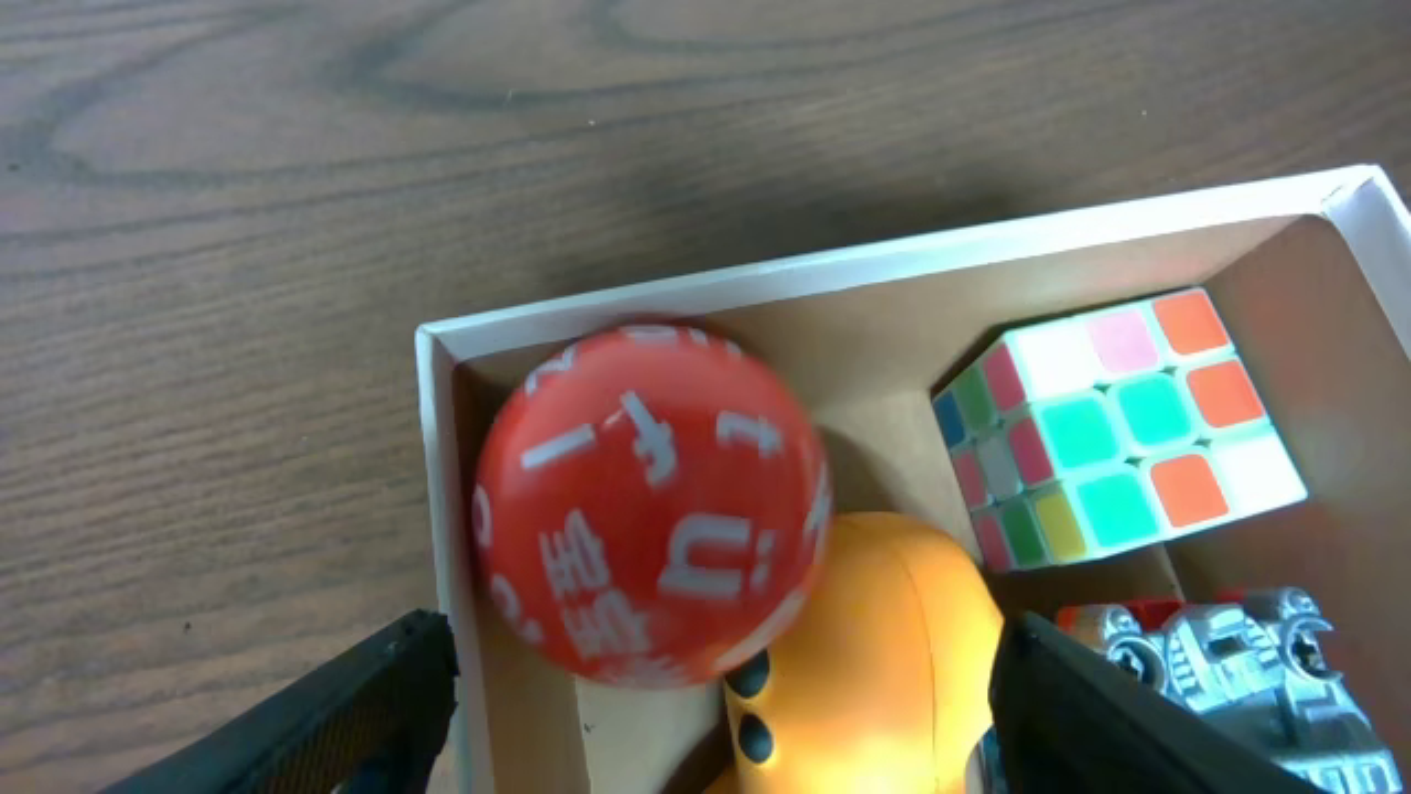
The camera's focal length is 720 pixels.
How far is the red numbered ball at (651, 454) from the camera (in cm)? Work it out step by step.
Real size ~ 5.6 cm
Opposite edges: (651, 327), (651, 684)
Size in pixels = 684 - 327 = 357 px
Distance = focal length * real size / size in pixels = 720 * 5.6 / 357 = 11.3 cm
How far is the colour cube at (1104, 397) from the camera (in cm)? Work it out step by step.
Real size ~ 5.5 cm
Opposite edges: (1080, 317), (1148, 543)
Size in pixels = sqrt((1148 - 1080)**2 + (543 - 317)**2) = 236 px
Distance = focal length * real size / size in pixels = 720 * 5.5 / 236 = 16.8 cm
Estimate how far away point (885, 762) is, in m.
0.14
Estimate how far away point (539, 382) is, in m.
0.12
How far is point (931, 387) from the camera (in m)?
0.22
